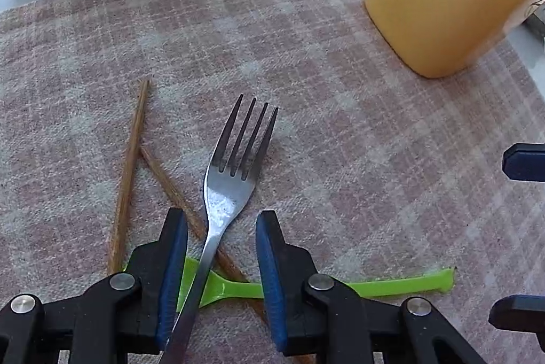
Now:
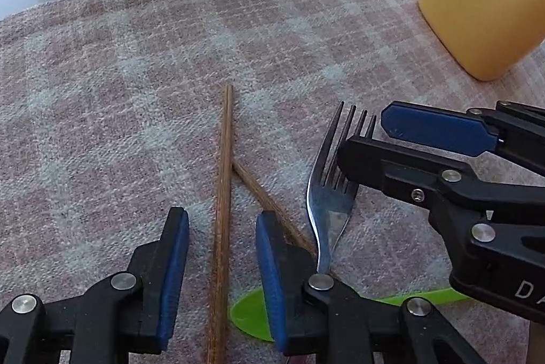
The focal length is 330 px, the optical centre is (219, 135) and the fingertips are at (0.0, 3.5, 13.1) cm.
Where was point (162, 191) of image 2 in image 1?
[79, 169]
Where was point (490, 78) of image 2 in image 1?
[439, 75]
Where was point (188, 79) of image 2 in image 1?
[113, 75]
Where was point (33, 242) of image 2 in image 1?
out of view
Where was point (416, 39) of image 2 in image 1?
[354, 36]
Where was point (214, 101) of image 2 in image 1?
[132, 95]
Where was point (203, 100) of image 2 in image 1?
[123, 94]
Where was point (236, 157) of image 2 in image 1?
[144, 144]
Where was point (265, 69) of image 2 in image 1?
[183, 66]
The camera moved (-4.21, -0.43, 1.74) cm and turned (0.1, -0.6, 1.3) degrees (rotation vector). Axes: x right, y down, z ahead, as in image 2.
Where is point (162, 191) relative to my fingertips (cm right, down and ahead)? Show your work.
Match in image 1: (79, 169)
Lens distortion: too large to triangulate
Estimated depth ≈ 13.1 cm
Right of the camera = (x - centre x) × depth / focal length = (162 - 219) × 13.1 / 330 = -2.3 cm
Down from the camera = (y - centre y) × depth / focal length = (191 - 135) × 13.1 / 330 = 2.2 cm
From the fingertips = (right, down, depth) - fingertips = (-2.3, 2.2, 13.1) - (0.0, 3.5, 13.1) = (-2.3, -1.3, 0.0) cm
Would the fingertips close on that exact spot? maybe
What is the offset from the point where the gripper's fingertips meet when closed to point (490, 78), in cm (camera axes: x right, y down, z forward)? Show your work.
Match in image 1: (439, 75)
Lens distortion: too large to triangulate
Estimated depth ≈ 18.5 cm
Right of the camera ≈ 20.7 cm
Down from the camera ≈ -4.4 cm
From the fingertips = (right, down, depth) - fingertips = (20.7, -4.4, 18.5) - (0.0, 3.5, 13.1) = (20.7, -7.9, 5.4) cm
Would the fingertips close on that exact spot? no
